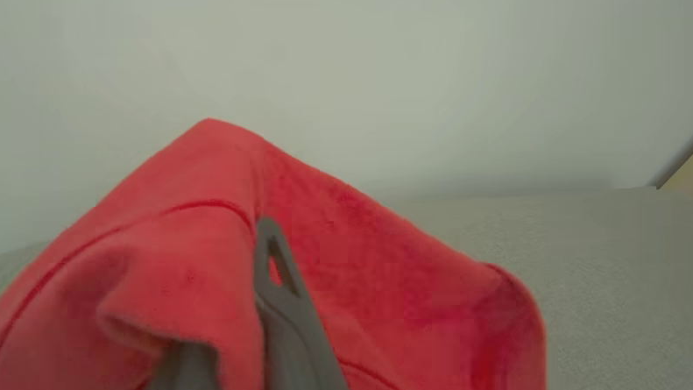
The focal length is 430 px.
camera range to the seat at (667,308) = 38.1 cm
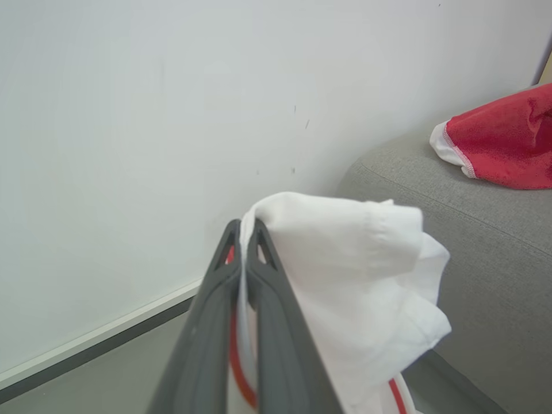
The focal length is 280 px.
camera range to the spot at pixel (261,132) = 51.2 cm
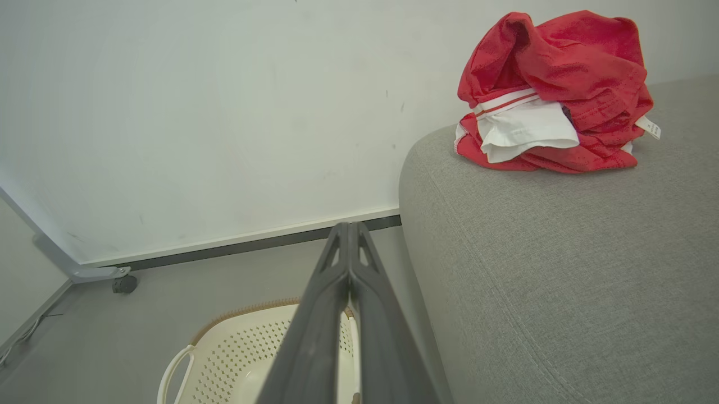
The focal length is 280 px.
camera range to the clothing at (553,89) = 27.4 cm
